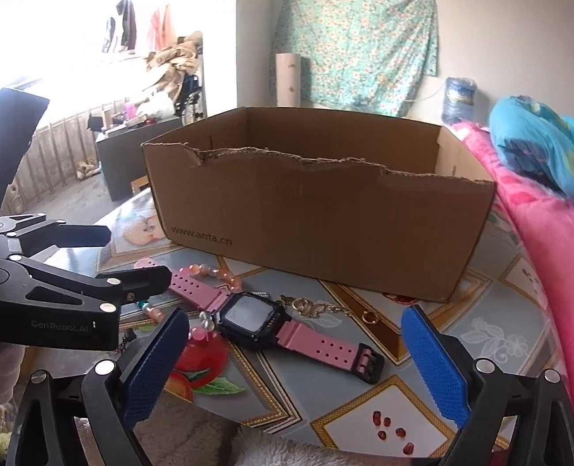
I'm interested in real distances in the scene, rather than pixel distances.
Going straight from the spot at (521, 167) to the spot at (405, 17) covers 177.1 centimetres.
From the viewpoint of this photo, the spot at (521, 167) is 40.0 centimetres away.
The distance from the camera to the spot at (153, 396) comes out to 7.0 centimetres.
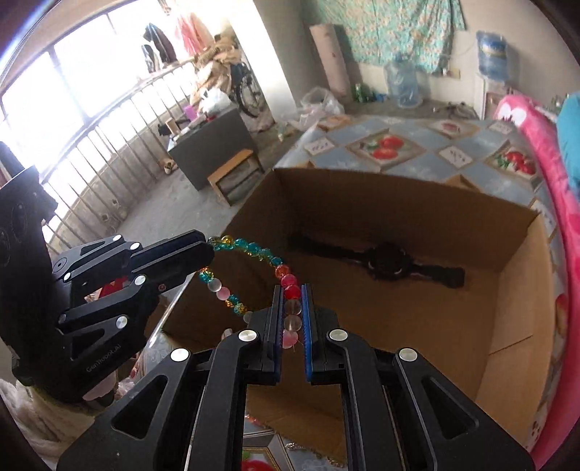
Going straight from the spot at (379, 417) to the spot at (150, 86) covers 274.7 centimetres.
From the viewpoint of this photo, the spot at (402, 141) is 36.9 centimetres away.
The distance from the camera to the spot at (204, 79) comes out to 142.2 centimetres.
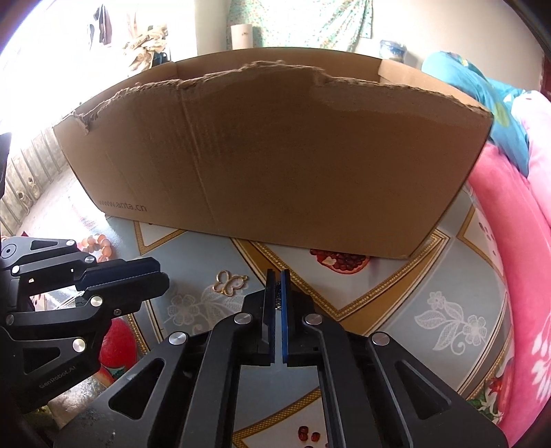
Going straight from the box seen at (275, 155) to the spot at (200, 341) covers 8.4 centimetres.
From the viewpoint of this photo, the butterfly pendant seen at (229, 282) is 12.9 centimetres away.
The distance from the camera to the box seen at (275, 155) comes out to 8.8 centimetres.
